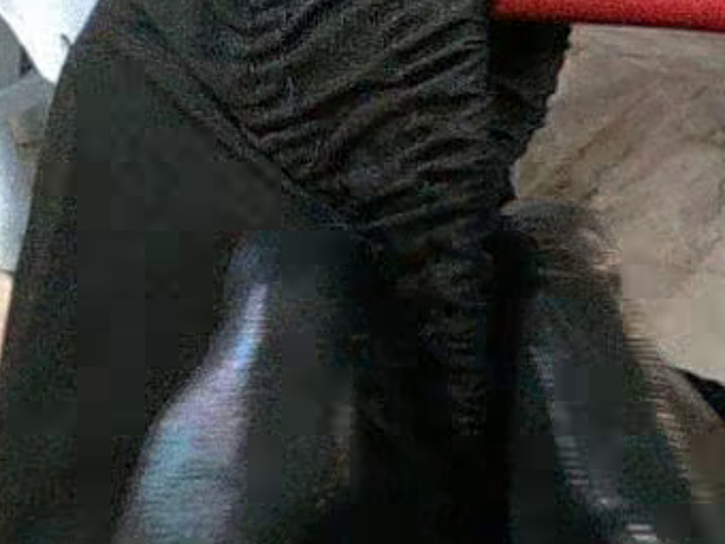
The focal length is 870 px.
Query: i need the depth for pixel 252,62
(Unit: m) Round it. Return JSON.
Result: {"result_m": 0.09}
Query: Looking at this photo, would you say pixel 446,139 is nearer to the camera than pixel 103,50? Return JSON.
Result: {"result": true}
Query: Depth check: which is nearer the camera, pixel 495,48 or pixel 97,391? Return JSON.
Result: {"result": "pixel 495,48"}
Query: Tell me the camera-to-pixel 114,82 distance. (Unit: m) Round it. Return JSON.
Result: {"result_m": 0.10}
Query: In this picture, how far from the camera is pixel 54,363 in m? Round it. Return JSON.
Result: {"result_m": 0.11}
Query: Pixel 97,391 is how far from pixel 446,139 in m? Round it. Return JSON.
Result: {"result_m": 0.06}
